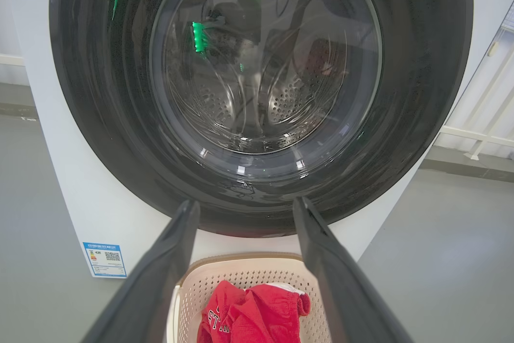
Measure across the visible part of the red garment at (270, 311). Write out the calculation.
Actual size ≈ 18.6 cm
Edges: (202, 311), (309, 311)
Apparent size = 309 - 202 = 107 px
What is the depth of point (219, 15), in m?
0.271
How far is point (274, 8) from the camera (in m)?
0.267
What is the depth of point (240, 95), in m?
0.337
